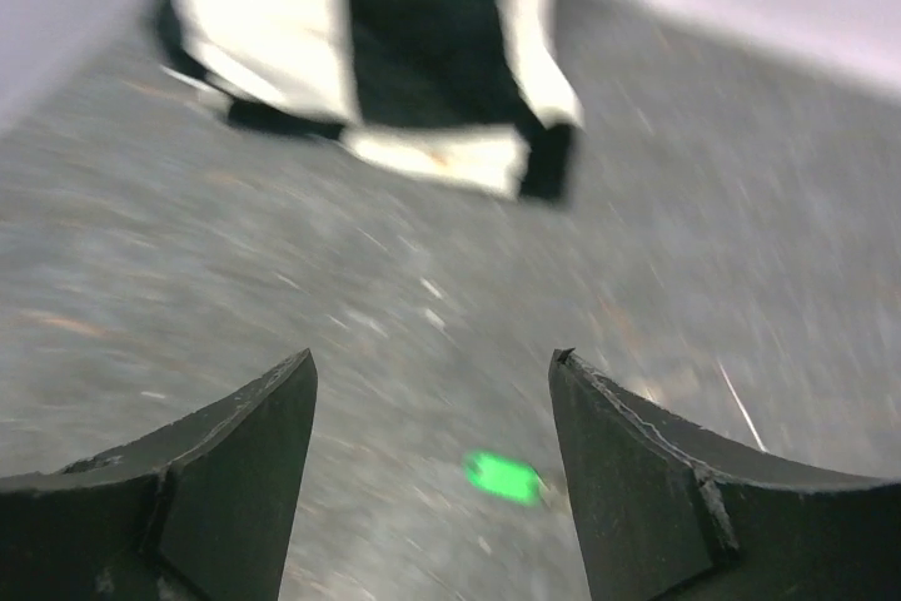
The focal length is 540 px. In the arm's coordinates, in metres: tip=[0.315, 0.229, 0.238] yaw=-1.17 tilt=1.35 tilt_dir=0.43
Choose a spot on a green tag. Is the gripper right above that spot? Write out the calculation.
Green tag: at (508, 478)
Where the gripper would land: (477, 481)
Error right in the picture ≈ 0.020 m
Error up in the picture ≈ 0.001 m
Picture right, in the arm's axes = (cos(yaw), sin(yaw)) = (cos(-1.17), sin(-1.17)) = (0.390, -0.921)
Picture up, in the arm's axes = (-sin(yaw), cos(yaw)) = (0.921, 0.390)
Move = error right × picture right + error up × picture up = 0.020 × (0.390, -0.921) + 0.001 × (0.921, 0.390) = (0.009, -0.018) m
Target = tip + move = (0.315, 0.229) + (0.009, -0.018) = (0.324, 0.211) m
Distance to move = √(0.009² + (-0.018)²) = 0.02012 m
Lined up (within 0.02 m)? 0.02012 ≥ 0.02, so no
